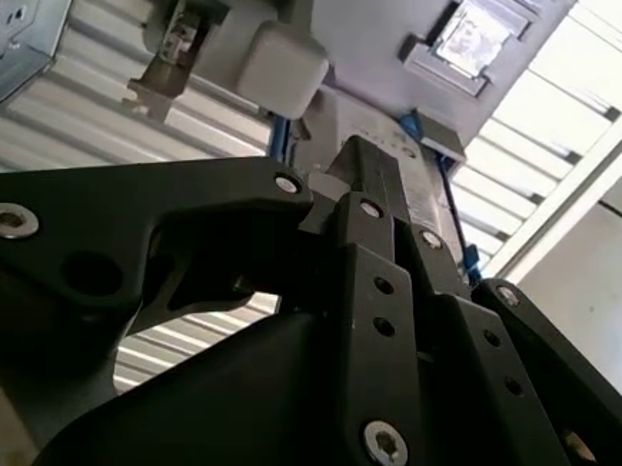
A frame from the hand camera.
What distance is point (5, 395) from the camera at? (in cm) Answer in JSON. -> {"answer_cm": 6.6}
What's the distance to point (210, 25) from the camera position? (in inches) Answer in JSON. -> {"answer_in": 11.8}
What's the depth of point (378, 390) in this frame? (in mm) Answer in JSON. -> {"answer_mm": 70}
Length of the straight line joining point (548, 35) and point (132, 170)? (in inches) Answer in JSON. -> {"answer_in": 12.3}
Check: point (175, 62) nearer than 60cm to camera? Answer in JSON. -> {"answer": true}
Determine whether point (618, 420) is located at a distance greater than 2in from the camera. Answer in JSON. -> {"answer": true}
